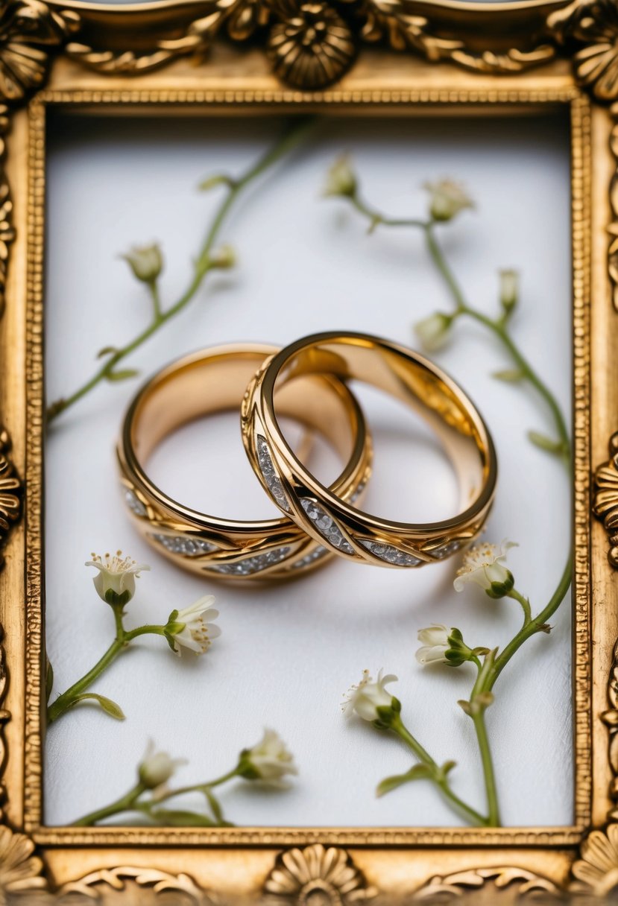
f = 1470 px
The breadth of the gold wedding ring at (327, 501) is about 23mm.
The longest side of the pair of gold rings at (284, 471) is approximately 32mm.
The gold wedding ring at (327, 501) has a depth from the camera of 119mm.
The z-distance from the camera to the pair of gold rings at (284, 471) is 119mm.
